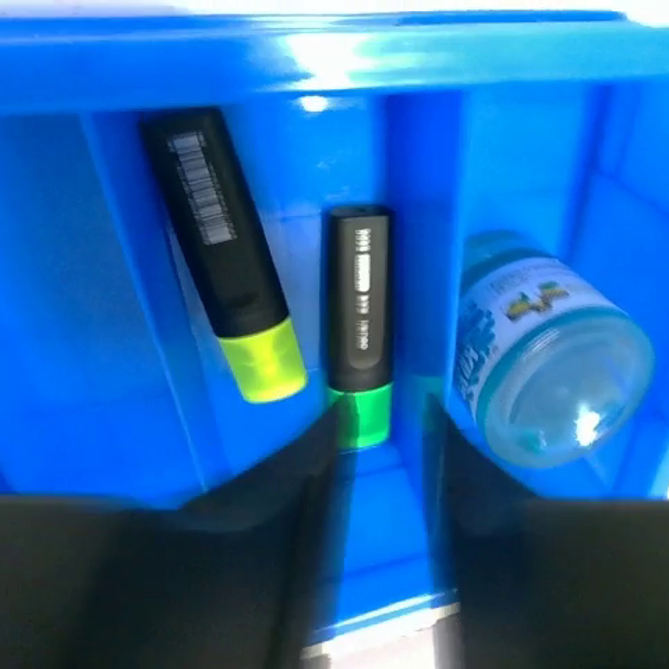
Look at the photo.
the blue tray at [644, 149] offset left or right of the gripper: 0.09 m right.
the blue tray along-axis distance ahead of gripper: 0.09 m.
